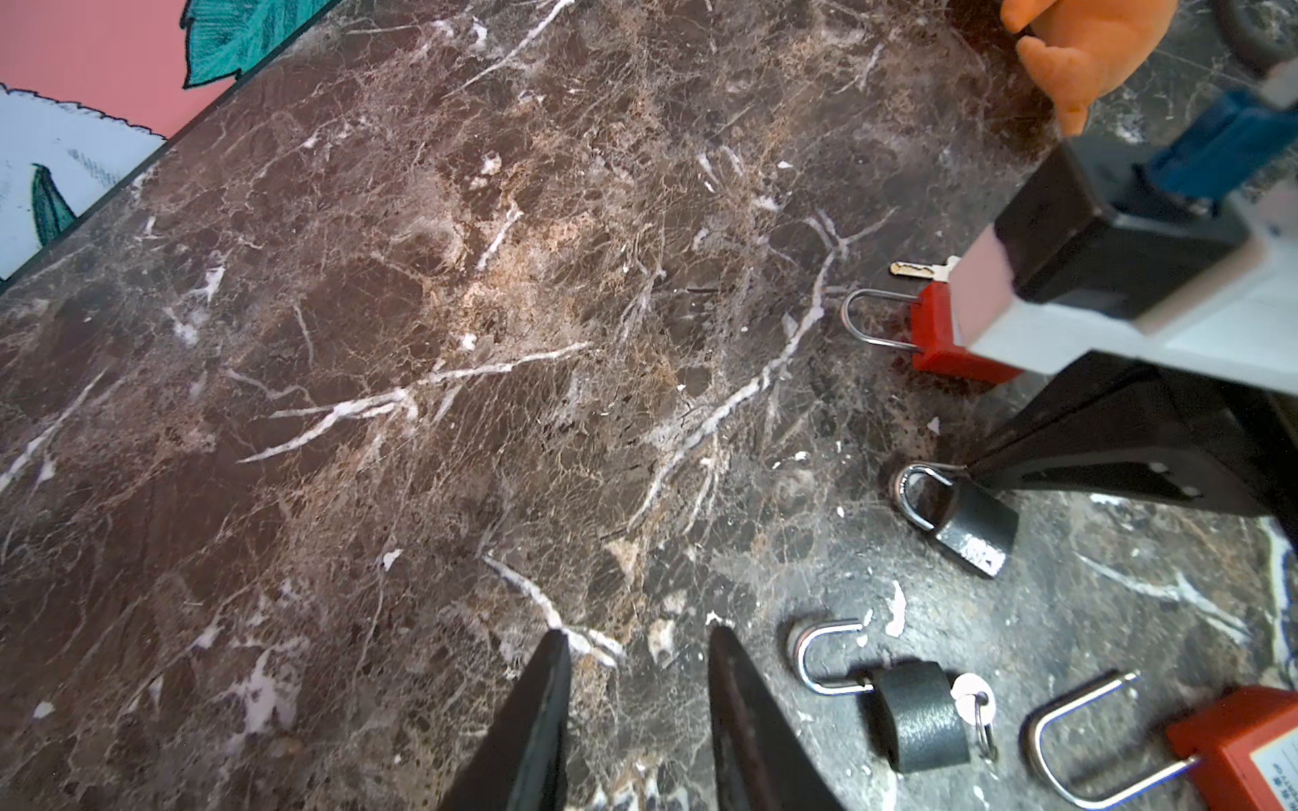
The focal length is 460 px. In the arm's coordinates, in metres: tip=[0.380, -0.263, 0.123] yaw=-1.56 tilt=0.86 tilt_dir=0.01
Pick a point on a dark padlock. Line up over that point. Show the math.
Dark padlock: at (975, 530)
Where the gripper would land: (631, 623)
Error right in the picture ≈ 0.150 m
Error up in the picture ≈ 0.032 m
Picture right, in the arm's axes = (cos(yaw), sin(yaw)) = (cos(-1.56), sin(-1.56)) = (0.011, -1.000)
Picture up, in the arm's axes = (-sin(yaw), cos(yaw)) = (1.000, 0.011)
Move = error right × picture right + error up × picture up = 0.150 × (0.011, -1.000) + 0.032 × (1.000, 0.011) = (0.034, -0.150) m
New position = tip + move = (0.380, -0.263) + (0.034, -0.150) = (0.414, -0.413) m
Length of the move = √(0.034² + (-0.150)²) = 0.154 m
Lined up before moving (within 0.02 m)? 0.154 ≥ 0.02, so no
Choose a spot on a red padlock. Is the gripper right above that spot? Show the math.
Red padlock: at (940, 356)
Where the gripper would land: (631, 623)
Error right in the picture ≈ 0.151 m
Error up in the picture ≈ 0.108 m
Picture right, in the arm's axes = (cos(yaw), sin(yaw)) = (cos(-1.56), sin(-1.56)) = (0.011, -1.000)
Picture up, in the arm's axes = (-sin(yaw), cos(yaw)) = (1.000, 0.011)
Move = error right × picture right + error up × picture up = 0.151 × (0.011, -1.000) + 0.108 × (1.000, 0.011) = (0.110, -0.150) m
New position = tip + move = (0.380, -0.263) + (0.110, -0.150) = (0.490, -0.413) m
Length of the move = √(0.110² + (-0.150)²) = 0.186 m
Lined up (within 0.02 m)? 0.186 ≥ 0.02, so no
